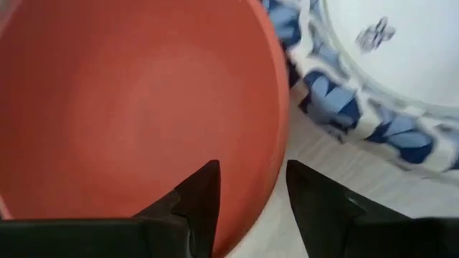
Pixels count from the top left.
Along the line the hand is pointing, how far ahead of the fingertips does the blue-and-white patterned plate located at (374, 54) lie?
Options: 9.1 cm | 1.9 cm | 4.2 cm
4.2 cm
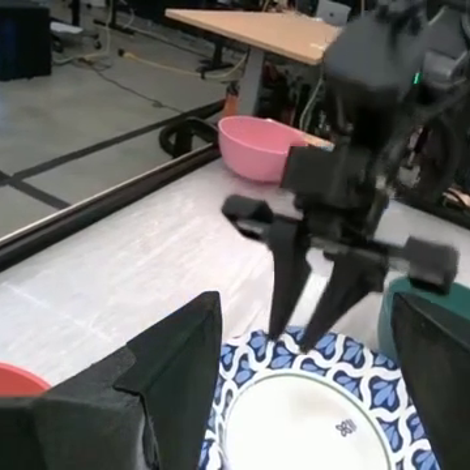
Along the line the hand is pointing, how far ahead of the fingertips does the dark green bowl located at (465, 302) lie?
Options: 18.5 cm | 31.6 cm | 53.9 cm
31.6 cm
